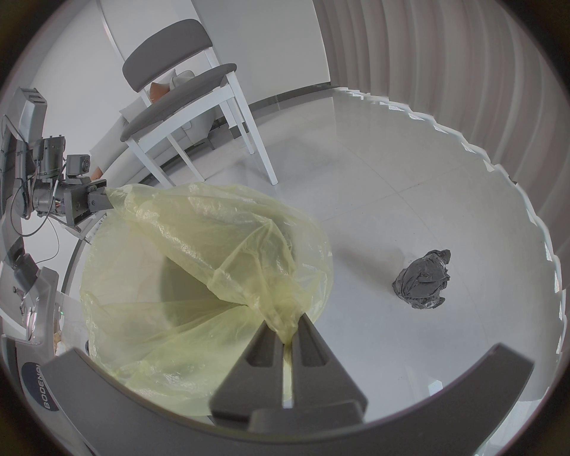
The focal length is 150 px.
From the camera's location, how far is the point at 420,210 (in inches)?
14.96

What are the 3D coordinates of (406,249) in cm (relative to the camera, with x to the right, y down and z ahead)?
(31.9, 5.5, 33.7)

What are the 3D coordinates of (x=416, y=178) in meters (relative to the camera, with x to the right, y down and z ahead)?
(0.487, -0.184, 0.445)

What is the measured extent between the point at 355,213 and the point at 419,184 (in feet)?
0.949

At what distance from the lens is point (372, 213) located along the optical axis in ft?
1.395

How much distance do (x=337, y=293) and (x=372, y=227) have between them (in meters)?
0.210

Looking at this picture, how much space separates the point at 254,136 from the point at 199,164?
2.643 ft

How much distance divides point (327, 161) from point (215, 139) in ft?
3.994

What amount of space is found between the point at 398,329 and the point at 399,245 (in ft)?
0.680

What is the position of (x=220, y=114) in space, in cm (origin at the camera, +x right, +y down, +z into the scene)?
(-75.7, -134.1, 146.9)

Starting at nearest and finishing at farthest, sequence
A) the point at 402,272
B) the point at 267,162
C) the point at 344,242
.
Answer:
the point at 402,272 → the point at 344,242 → the point at 267,162

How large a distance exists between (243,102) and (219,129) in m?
1.480

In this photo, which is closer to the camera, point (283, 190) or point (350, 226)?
point (350, 226)

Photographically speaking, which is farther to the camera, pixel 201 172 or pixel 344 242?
pixel 201 172

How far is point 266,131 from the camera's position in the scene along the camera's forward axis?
3.259 feet

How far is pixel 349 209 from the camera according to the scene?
1.493 feet

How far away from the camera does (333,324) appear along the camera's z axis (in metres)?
0.300

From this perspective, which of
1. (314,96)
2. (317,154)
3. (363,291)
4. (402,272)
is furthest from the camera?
(314,96)

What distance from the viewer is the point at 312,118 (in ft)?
3.115

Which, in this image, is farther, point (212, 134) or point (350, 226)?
point (212, 134)

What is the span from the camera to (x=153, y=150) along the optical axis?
2.872ft

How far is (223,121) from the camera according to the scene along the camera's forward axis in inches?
61.37

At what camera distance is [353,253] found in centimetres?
37.6
